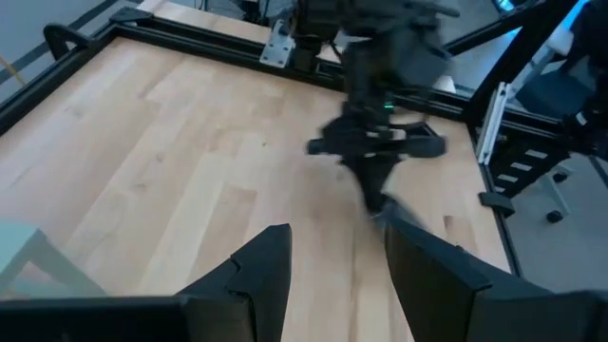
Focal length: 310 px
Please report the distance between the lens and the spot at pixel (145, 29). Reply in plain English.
The spot at pixel (145, 29) lies at roughly 23.1 inches from the camera.
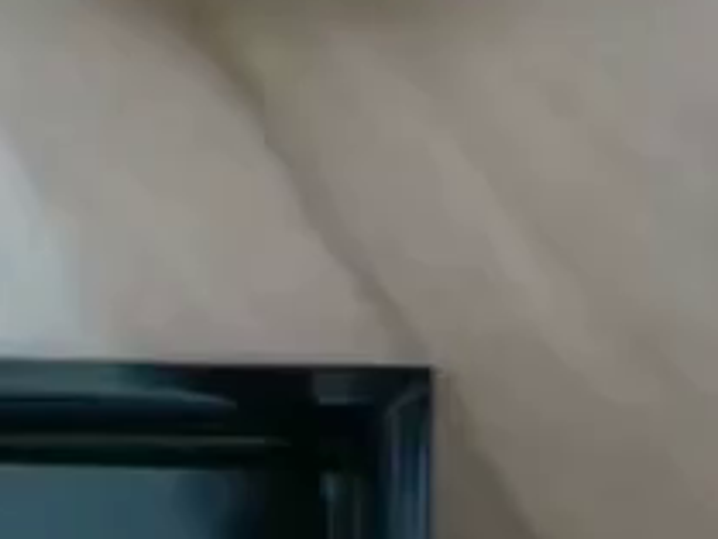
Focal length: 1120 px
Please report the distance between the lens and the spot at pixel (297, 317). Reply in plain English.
The spot at pixel (297, 317) lies at roughly 4.7 inches from the camera.
